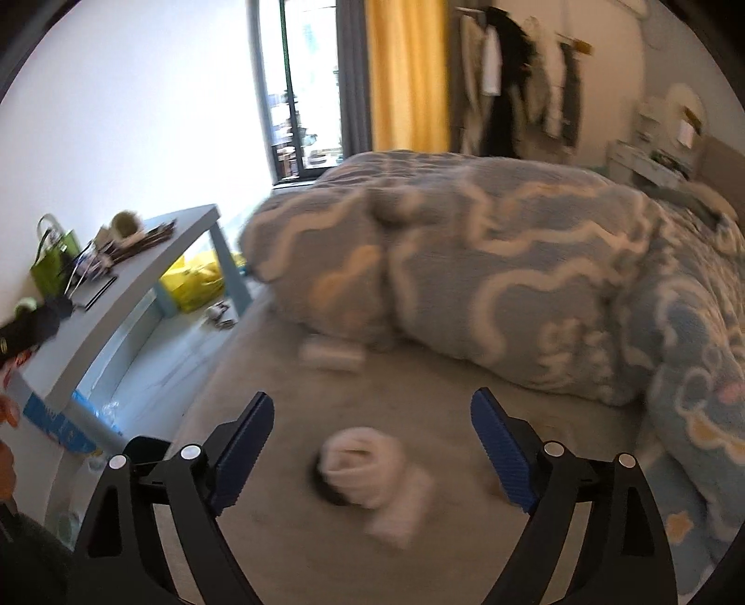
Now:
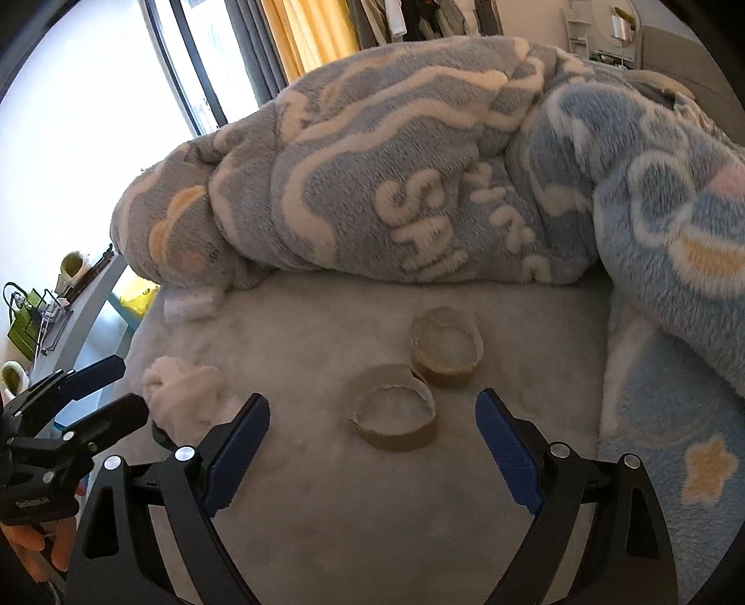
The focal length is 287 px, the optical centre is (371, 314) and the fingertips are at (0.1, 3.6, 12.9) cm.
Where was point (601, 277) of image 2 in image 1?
[636, 403]
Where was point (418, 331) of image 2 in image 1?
[536, 429]
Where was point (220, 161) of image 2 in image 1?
[400, 230]
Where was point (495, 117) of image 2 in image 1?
[612, 274]
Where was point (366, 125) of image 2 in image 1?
[543, 265]
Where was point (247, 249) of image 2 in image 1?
[416, 329]
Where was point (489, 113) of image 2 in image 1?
[610, 270]
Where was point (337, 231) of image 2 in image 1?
[508, 348]
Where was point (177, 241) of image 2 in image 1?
[348, 298]
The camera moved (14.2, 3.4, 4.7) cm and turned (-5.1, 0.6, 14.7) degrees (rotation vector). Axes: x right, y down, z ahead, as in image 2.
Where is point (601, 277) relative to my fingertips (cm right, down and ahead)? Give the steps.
Match in image 1: (636, 403)
Lens distortion: too large to triangulate
Depth: about 18.2 cm
Right of the camera: about 19.4 cm
Down from the camera: about -3.1 cm
From the fingertips = (right, down, depth) - fingertips = (19.4, -3.1, 18.2) - (0.1, 3.6, 12.9) = (19.3, -6.7, 5.3) cm
Would the fingertips close on that exact spot? no
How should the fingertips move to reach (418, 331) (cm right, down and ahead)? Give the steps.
Match in image 1: (536, 429)
Lens distortion: too large to triangulate
Depth: about 18.3 cm
Right of the camera = (x - centre x) * depth / focal length = (418 - 371) * 18.3 / 287 = 3.0 cm
Down from the camera = (y - centre y) * depth / focal length = (331 - 314) * 18.3 / 287 = 1.1 cm
From the fingertips = (right, down, depth) - fingertips = (3.0, 1.1, 18.3) - (0.1, 3.6, 12.9) = (2.9, -2.5, 5.4) cm
Would the fingertips close on that exact spot? no
